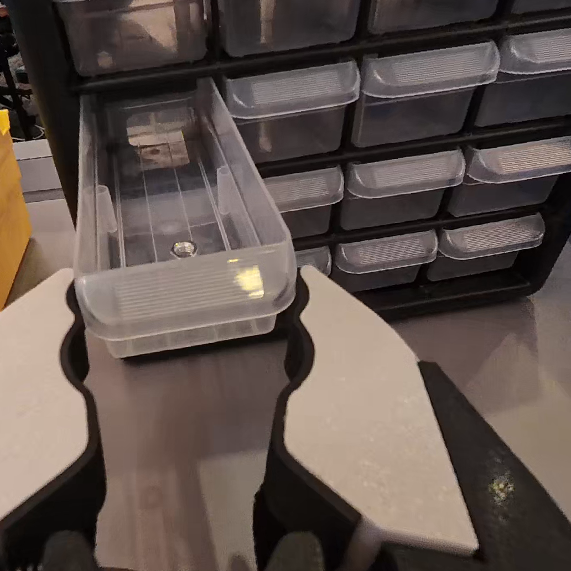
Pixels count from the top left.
If you measured straight from the surface at (190, 143) to the surface at (281, 135) with a ruler, what would you get, in inches? A rough figure will do. Leave out the unit. -> 2
Camera distance of the surface at (190, 143), in inches? A rough figure will do. Leave out the unit. -> 7
depth of the surface at (281, 135)
I need it in inches. A rough figure will do. Leave out the unit. -> 8
